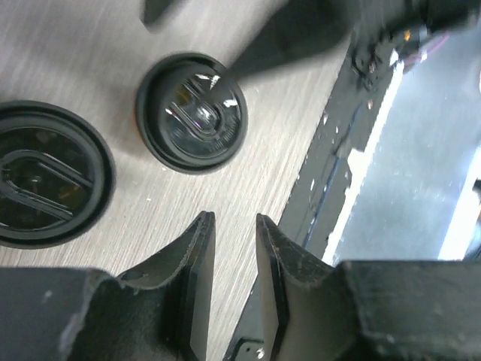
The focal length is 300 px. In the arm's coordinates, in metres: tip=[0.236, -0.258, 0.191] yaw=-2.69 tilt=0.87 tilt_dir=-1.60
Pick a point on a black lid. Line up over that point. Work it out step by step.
Black lid: at (57, 169)
Where the gripper would land: (151, 179)
Error right in the picture ≈ -0.079 m
Error up in the picture ≈ 0.021 m
Picture right, in the arm's axes = (cos(yaw), sin(yaw)) = (cos(-2.69), sin(-2.69)) = (-0.900, -0.436)
Picture up, in the arm's axes = (-sin(yaw), cos(yaw)) = (0.436, -0.900)
Move = error right · picture right + error up · picture up = -0.079 · (-0.900, -0.436) + 0.021 · (0.436, -0.900) = (0.080, 0.016) m
Goal = tip + move = (0.236, -0.258) + (0.080, 0.016) = (0.316, -0.242) m
Distance to move = √(0.080² + 0.016²) = 0.082 m
Lined up before moving (within 0.02 m)? 0.082 ≥ 0.02, so no
